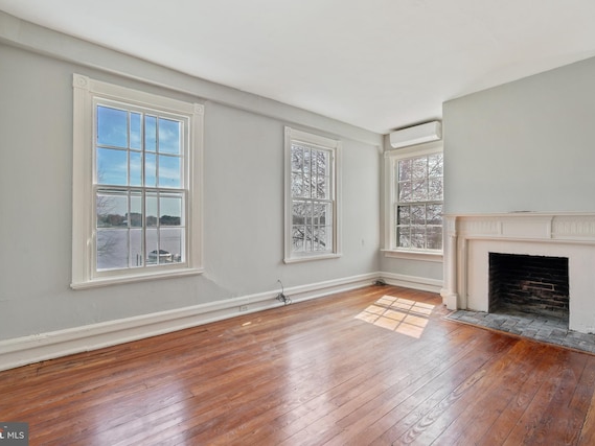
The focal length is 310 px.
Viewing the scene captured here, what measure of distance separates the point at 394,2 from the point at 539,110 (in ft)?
7.65

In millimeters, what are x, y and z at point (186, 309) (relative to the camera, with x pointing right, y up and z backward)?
(-1199, -937, -3351)

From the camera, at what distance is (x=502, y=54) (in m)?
3.05

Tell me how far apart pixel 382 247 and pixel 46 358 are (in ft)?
16.3

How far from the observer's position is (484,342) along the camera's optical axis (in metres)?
3.06

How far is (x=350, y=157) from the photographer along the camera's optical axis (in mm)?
5322

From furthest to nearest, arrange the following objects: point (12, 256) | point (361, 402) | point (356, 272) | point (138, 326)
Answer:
point (356, 272), point (138, 326), point (12, 256), point (361, 402)

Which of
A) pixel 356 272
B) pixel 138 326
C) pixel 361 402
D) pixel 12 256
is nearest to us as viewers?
pixel 361 402

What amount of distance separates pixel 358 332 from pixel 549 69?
3477mm

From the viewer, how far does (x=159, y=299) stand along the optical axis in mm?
3189

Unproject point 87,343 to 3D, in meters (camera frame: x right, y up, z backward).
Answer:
(-1.88, -1.07, -2.75)

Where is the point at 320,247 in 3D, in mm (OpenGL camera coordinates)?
(358, -379, -4931)

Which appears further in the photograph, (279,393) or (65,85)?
(65,85)

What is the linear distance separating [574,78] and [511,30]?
1236 millimetres

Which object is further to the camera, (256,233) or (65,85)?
(256,233)

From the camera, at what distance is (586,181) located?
3.24 metres

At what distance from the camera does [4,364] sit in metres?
2.39

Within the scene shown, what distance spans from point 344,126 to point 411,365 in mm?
3739

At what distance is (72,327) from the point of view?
2.68 m

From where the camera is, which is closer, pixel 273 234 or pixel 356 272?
pixel 273 234

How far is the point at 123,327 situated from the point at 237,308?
1.26 meters

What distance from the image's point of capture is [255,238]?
400 centimetres

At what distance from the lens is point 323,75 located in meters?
3.46
